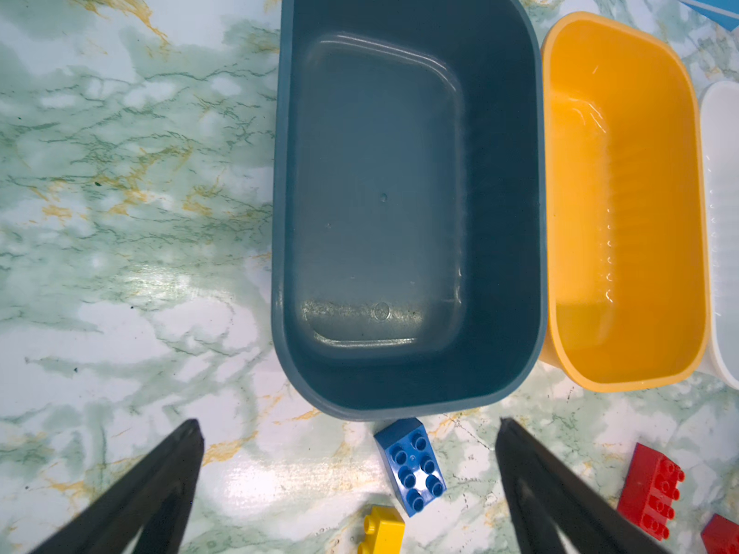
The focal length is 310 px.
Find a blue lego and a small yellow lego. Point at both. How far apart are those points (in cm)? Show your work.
Blue lego: pixel (409, 460), depth ~ 21.1 cm
Small yellow lego: pixel (385, 526), depth ~ 20.6 cm
Gap in the image plane ~ 4.2 cm
Depth gap = 21.1 - 20.6 = 0.5 cm
Straight-line distance = sqrt(gap in the image plane**2 + depth gap**2) = sqrt(4.2**2 + 0.5**2) = 4.2 cm
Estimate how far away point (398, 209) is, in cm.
23.6
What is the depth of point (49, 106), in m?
0.176
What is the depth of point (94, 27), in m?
0.185
